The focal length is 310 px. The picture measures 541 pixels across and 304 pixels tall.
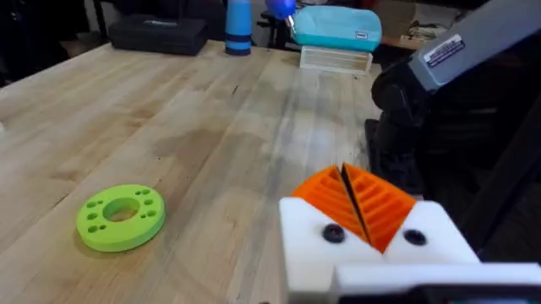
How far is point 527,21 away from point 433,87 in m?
0.110

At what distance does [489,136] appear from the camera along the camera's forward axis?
85.5 cm

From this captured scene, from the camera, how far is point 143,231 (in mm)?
317

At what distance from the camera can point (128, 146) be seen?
1.539ft

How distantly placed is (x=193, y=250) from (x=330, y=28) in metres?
0.682

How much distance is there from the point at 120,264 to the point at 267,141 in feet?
0.939

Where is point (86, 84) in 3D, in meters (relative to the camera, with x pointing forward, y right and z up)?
(0.635, -0.375, 0.145)

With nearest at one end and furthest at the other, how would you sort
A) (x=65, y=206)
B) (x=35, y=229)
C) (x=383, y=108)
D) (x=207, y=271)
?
1. (x=207, y=271)
2. (x=35, y=229)
3. (x=65, y=206)
4. (x=383, y=108)

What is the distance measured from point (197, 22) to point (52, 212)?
706 millimetres

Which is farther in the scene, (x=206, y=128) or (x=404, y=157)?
(x=206, y=128)

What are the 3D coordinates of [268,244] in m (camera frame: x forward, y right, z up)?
(0.341, 0.000, -0.099)

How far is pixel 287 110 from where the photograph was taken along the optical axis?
2.027ft

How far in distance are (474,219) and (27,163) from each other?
52.7 cm

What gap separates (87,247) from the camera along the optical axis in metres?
0.318

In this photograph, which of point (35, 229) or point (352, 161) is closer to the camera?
point (35, 229)

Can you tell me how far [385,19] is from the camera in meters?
1.503

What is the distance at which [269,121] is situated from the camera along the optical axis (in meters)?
0.572

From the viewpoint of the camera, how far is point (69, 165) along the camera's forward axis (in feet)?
1.381

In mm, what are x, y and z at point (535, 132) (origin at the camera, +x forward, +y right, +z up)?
(206, 179, 15)

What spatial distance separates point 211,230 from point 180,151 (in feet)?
0.543

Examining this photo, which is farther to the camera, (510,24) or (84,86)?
(84,86)

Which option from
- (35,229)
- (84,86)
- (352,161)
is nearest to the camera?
(35,229)

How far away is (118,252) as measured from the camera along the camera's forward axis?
1.036ft
